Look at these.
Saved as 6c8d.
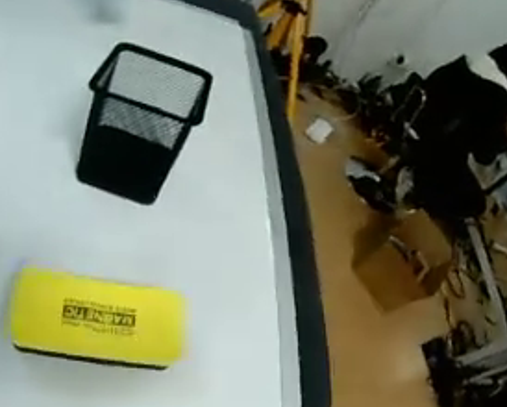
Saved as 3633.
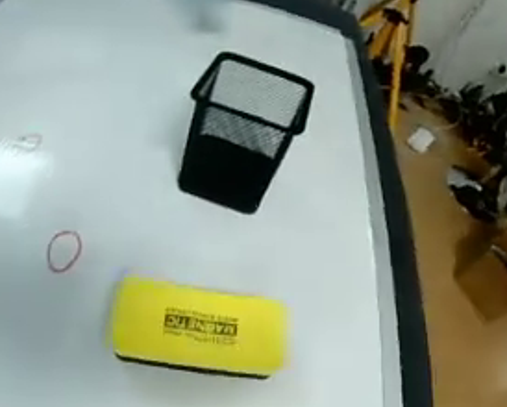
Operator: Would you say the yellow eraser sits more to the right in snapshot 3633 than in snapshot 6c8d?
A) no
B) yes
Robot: B)
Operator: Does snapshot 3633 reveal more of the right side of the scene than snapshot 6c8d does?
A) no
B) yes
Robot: A)
